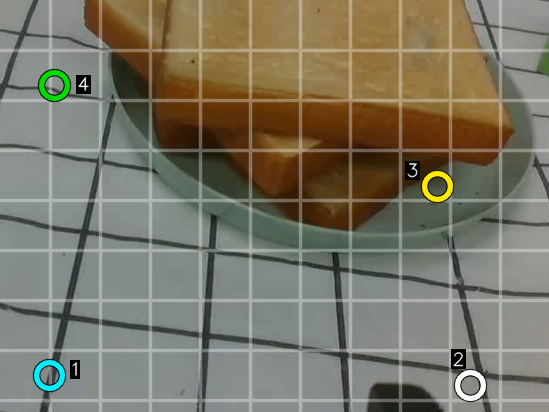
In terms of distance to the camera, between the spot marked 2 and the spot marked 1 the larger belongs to the spot marked 2.
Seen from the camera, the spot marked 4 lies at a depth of thirty-four centimetres.
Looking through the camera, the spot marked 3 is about thirty-five centimetres away.
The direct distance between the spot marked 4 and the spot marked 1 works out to fifteen centimetres.
